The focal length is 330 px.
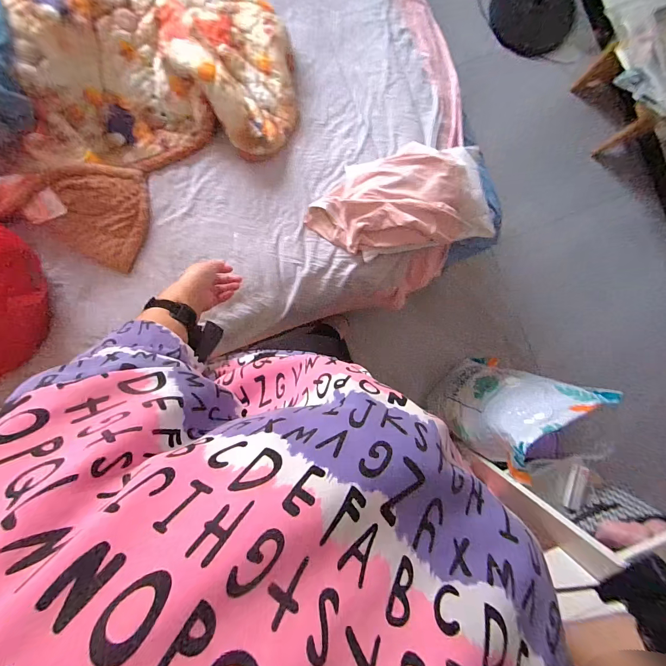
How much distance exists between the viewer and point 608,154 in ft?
4.590

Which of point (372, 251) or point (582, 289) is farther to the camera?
point (582, 289)

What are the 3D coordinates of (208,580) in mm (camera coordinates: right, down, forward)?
(-51, 101, 136)

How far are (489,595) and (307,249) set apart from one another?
843 millimetres

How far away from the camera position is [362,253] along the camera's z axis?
2.993ft

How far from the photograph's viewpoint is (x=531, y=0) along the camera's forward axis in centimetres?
141.5

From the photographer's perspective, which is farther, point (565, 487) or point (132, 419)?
point (565, 487)

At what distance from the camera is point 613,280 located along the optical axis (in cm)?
149.2

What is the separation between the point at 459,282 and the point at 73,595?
5.338ft

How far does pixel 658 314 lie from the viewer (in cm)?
137.5

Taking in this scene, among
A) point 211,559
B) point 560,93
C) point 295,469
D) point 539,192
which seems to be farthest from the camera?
point 539,192

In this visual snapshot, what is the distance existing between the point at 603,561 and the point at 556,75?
72.74 inches

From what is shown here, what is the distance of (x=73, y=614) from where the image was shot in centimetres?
12.2

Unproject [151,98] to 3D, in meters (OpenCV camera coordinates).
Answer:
(-0.471, -0.610, 0.868)

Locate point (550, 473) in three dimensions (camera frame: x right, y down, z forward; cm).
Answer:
(63.6, 41.2, 97.9)

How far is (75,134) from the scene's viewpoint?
0.834 metres

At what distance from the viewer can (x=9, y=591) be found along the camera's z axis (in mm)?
124

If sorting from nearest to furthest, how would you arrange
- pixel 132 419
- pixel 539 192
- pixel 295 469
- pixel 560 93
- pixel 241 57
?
pixel 295 469 → pixel 132 419 → pixel 241 57 → pixel 560 93 → pixel 539 192

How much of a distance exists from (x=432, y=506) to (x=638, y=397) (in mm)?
1798

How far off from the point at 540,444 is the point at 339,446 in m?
1.040

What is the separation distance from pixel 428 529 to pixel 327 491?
0.074 metres

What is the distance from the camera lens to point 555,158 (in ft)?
5.242

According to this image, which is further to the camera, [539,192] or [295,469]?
[539,192]
